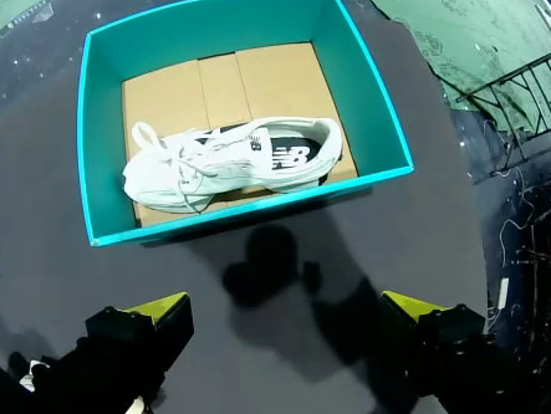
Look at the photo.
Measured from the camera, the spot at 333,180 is 399 millimeters away.
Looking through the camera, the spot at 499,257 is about 1321 millimeters away.
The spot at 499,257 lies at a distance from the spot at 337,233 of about 1755 millimeters.
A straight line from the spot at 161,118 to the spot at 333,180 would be 291 millimeters long.
